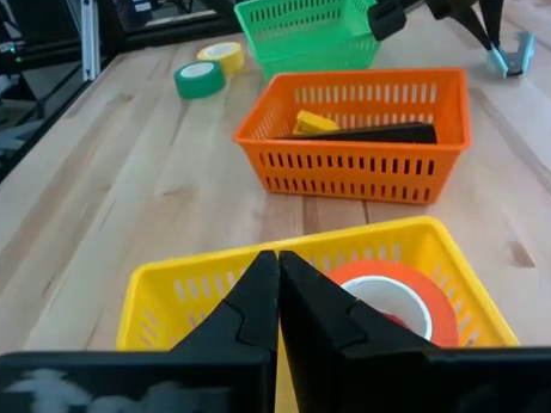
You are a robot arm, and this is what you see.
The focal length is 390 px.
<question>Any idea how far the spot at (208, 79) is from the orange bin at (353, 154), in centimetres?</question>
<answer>27.5 cm</answer>
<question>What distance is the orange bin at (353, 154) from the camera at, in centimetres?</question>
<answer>25.4 cm</answer>
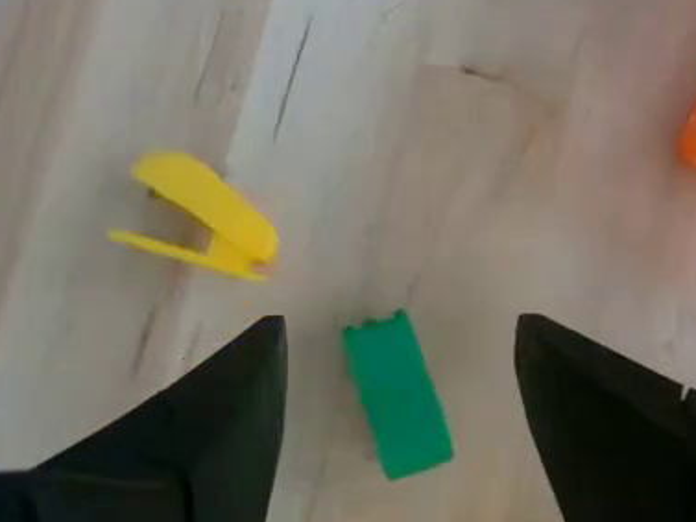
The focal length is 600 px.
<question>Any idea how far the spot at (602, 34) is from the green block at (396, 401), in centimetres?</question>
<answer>12.1 cm</answer>
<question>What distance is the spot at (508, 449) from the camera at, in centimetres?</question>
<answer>16.0 cm</answer>
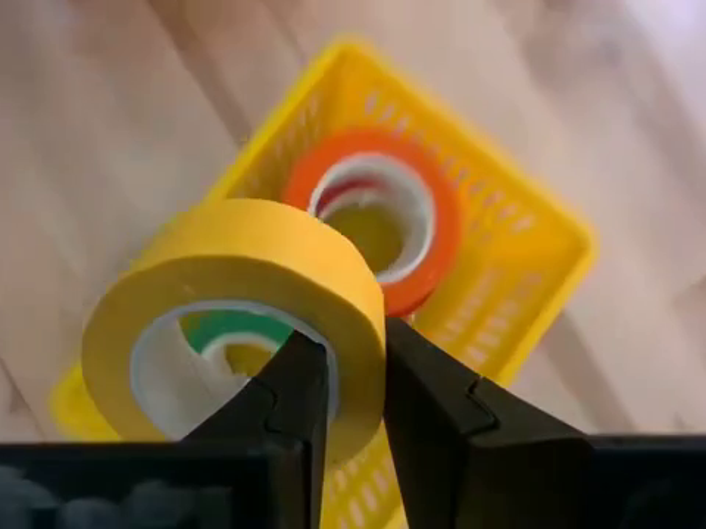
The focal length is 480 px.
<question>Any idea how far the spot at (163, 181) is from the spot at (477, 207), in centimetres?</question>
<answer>12.9 cm</answer>
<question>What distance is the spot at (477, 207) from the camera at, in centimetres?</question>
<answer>17.9 cm</answer>
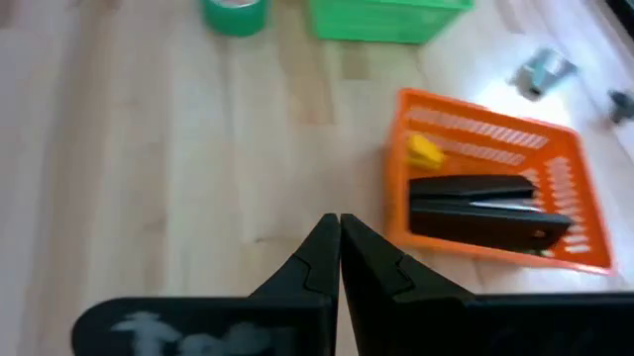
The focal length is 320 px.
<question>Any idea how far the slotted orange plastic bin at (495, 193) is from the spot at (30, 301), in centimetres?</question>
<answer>30.2 cm</answer>
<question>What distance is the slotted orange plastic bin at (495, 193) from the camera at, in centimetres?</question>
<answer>23.7 cm</answer>
